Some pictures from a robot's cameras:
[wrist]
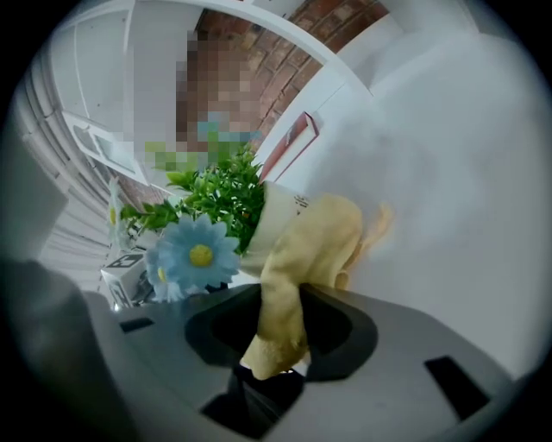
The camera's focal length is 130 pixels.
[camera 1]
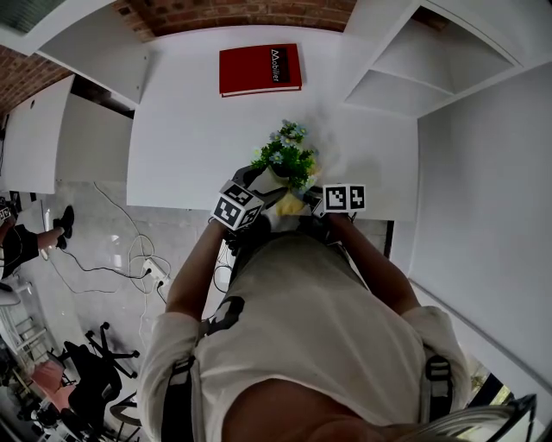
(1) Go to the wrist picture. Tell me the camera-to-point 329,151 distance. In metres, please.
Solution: 0.205m
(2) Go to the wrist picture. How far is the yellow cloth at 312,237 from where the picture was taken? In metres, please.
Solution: 0.105m
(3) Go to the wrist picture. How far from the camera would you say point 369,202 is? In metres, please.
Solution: 0.115m
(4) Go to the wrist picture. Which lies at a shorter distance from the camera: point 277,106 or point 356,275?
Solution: point 356,275
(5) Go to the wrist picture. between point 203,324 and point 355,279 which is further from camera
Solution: point 355,279
